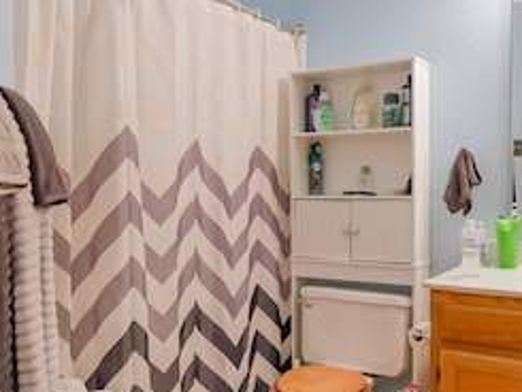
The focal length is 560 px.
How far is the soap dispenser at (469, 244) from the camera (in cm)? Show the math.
Edges: (470, 213), (471, 275)
Actual size ≈ 24.4 cm
Apparent size = √((471 - 470)² + (275 - 213)²) = 62 px
Distance = focal length · actual size / apparent size = 560 · 24.4 / 62 = 220.4 cm
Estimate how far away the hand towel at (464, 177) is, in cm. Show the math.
Edges: (470, 150), (449, 213)
Actual size ≈ 27.8 cm
Apparent size = √((470 - 449)² + (213 - 150)²) = 66 px
Distance = focal length · actual size / apparent size = 560 · 27.8 / 66 = 235.9 cm
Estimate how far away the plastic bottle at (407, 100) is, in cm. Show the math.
Edges: (406, 74), (406, 126)
Actual size ≈ 22.6 cm
Apparent size = 126 - 74 = 52 px
Distance = focal length · actual size / apparent size = 560 · 22.6 / 52 = 243.4 cm
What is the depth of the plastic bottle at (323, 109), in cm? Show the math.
Edges: (321, 85), (322, 132)
Actual size ≈ 21.8 cm
Apparent size = √((322 - 321)² + (132 - 85)²) = 47 px
Distance = focal length · actual size / apparent size = 560 · 21.8 / 47 = 259.7 cm
